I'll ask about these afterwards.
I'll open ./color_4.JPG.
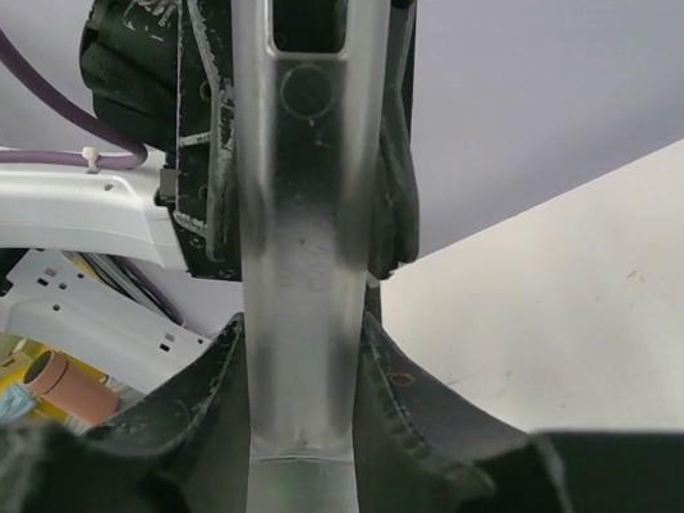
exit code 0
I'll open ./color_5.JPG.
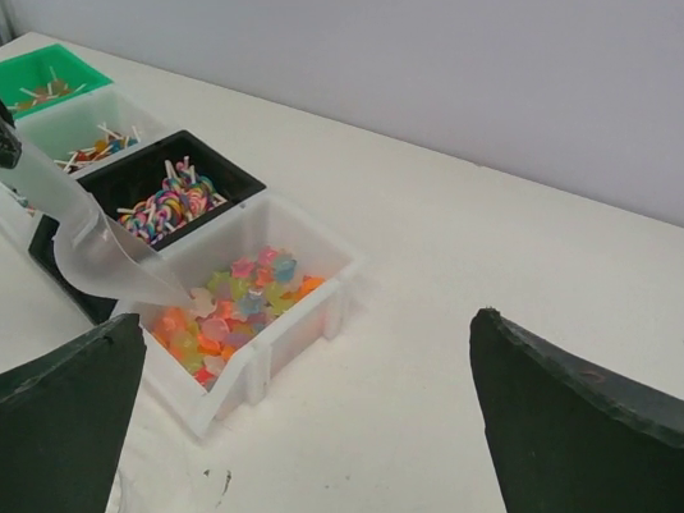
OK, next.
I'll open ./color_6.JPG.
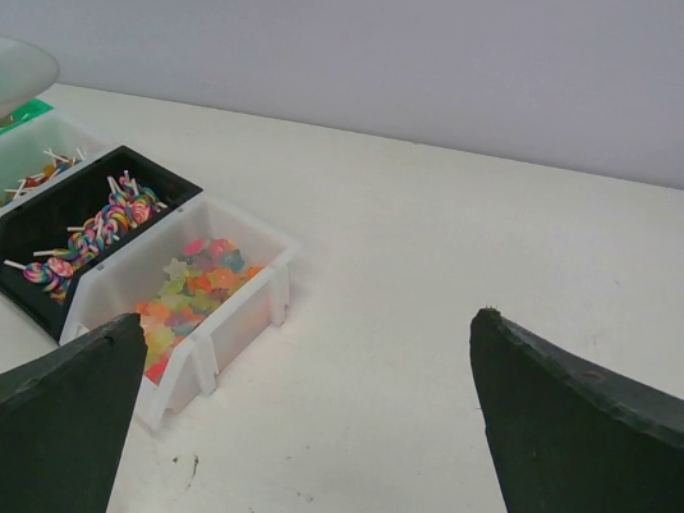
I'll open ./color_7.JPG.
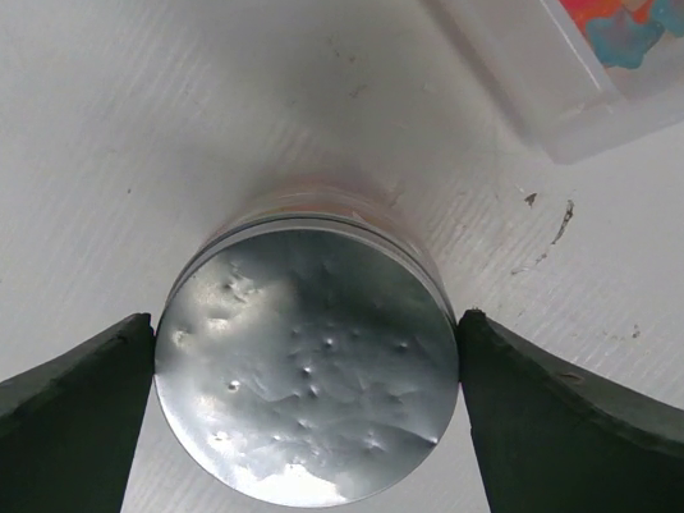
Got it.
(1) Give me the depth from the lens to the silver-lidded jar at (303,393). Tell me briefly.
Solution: Looks like 14.1 cm.
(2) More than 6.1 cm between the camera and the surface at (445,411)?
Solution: Yes.
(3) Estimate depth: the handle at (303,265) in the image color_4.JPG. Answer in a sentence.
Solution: That's 10.6 cm.
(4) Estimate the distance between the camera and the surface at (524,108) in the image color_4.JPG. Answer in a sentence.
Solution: The depth is 64.3 cm.
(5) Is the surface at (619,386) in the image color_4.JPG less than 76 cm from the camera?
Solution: Yes.
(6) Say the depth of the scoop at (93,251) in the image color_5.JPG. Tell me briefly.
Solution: 30.4 cm, roughly.
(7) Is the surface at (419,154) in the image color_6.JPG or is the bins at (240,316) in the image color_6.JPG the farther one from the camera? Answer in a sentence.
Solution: The surface at (419,154) in the image color_6.JPG is the more distant one.
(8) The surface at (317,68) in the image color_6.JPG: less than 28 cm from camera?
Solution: No.
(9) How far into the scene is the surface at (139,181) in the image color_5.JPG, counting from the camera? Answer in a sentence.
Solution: I'd say 52.1 cm.
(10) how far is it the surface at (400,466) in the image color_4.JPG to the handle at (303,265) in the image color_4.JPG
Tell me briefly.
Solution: About 4.6 cm, straight-line.
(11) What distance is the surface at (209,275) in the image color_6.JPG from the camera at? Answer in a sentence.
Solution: It's roughly 50.0 cm from the lens.
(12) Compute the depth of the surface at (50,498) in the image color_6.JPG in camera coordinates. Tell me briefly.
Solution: 9.2 cm.
